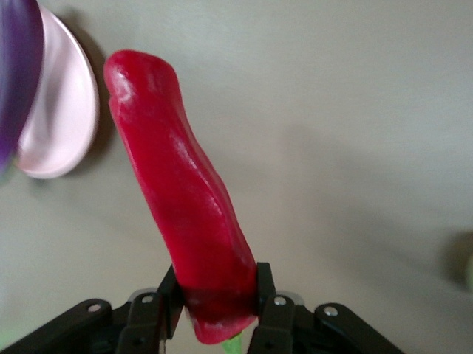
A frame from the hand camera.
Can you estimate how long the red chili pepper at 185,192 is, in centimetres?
12.9
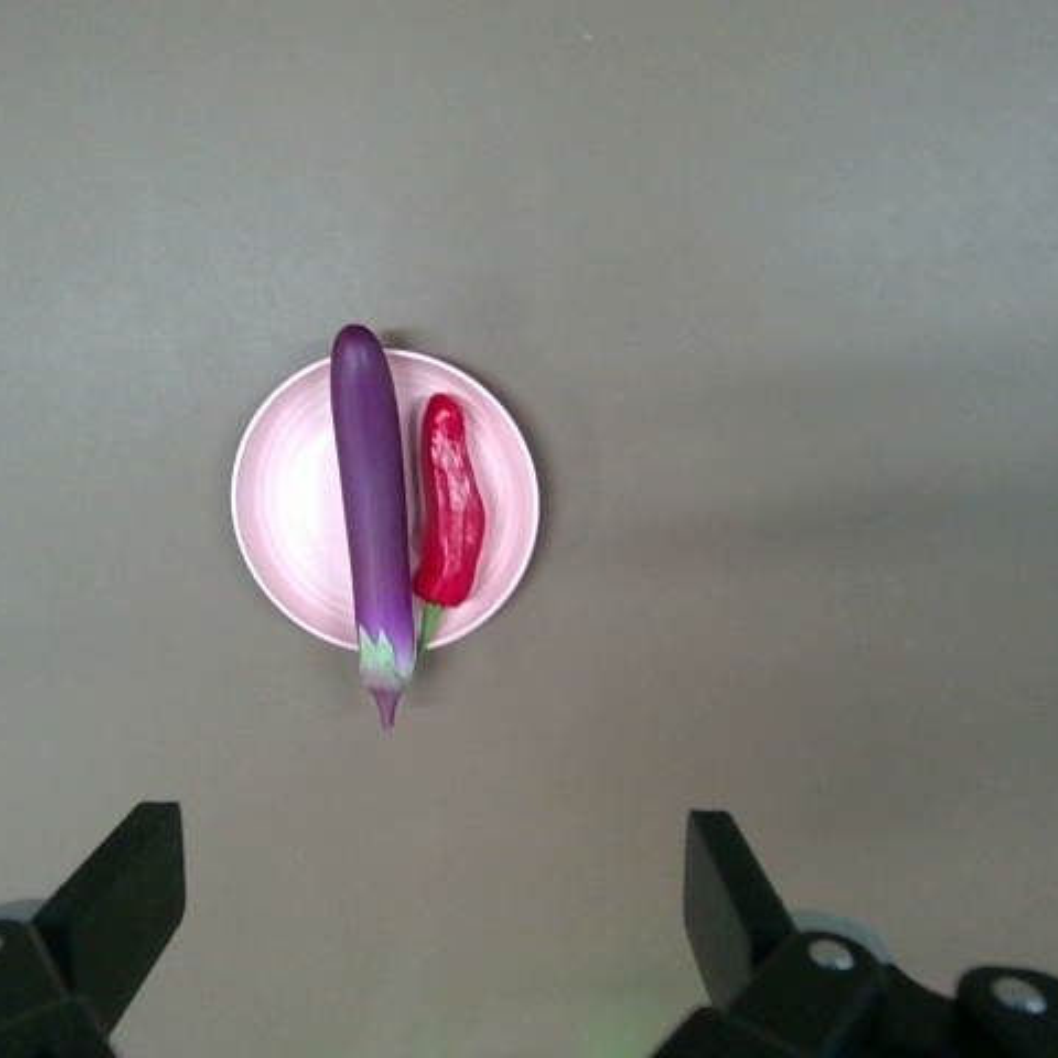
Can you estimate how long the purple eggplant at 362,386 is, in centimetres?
23.3
